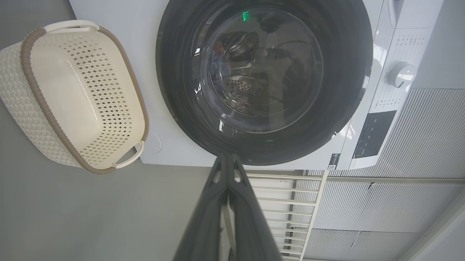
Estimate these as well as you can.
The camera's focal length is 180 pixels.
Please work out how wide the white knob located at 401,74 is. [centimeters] 4.5cm
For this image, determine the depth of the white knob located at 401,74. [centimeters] 34.8cm
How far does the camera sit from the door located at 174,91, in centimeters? 42.3cm
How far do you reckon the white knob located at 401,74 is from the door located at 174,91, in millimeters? 485mm
